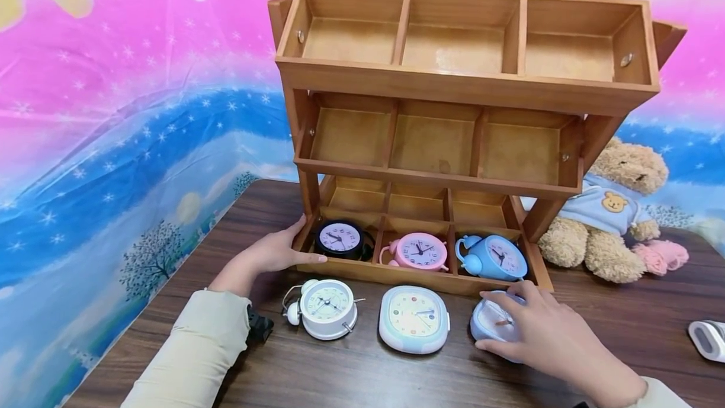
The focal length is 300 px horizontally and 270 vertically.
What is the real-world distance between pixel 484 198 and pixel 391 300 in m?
0.354

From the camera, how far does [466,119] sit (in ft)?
1.524

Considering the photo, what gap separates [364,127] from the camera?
0.477 m

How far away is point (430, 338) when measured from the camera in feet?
1.322

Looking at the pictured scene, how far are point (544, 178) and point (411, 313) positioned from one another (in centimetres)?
30.0

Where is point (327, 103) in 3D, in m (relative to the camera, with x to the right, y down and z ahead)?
(-0.055, -0.178, 0.475)

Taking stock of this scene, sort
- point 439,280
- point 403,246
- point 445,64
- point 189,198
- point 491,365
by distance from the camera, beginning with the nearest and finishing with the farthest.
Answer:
1. point 445,64
2. point 491,365
3. point 439,280
4. point 403,246
5. point 189,198

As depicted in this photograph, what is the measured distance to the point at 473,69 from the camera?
0.362 meters

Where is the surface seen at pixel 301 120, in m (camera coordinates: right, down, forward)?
(-0.086, -0.132, 0.424)

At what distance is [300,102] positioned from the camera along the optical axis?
1.346ft

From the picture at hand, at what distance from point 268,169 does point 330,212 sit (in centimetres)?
24.4

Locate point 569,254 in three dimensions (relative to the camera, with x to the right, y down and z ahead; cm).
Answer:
(36.5, 9.9, 51.5)

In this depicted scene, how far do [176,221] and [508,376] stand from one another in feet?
2.056

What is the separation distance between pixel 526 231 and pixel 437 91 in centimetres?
35.8

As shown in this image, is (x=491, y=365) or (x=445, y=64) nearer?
(x=445, y=64)

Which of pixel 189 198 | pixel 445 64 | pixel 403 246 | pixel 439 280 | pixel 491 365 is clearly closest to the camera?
pixel 445 64

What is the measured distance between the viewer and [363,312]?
1.506 ft

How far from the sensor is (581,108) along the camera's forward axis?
13.14 inches

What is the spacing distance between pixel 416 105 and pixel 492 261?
301 millimetres

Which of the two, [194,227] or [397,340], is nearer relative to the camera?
[397,340]

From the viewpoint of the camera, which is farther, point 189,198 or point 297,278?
point 189,198

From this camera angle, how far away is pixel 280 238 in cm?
44.6

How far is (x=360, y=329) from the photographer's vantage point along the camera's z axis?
0.440 meters
